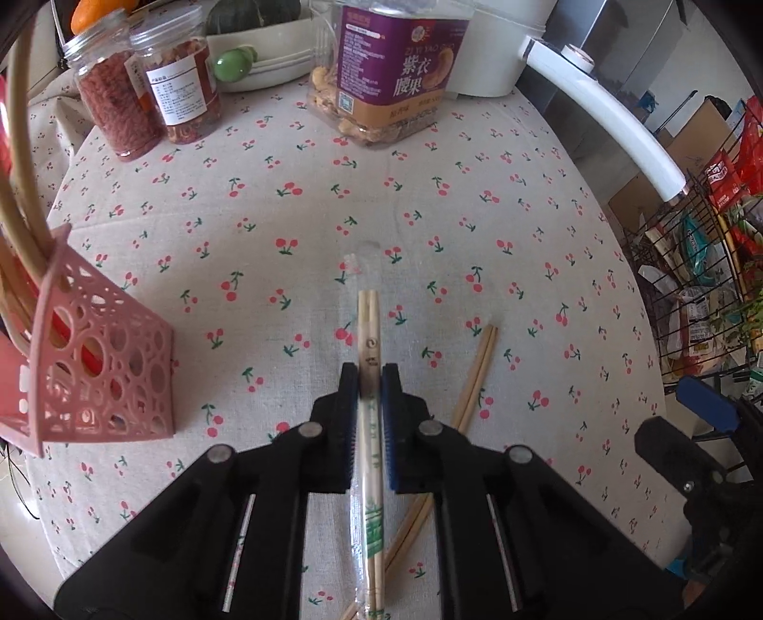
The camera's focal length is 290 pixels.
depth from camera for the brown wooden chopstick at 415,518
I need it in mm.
120

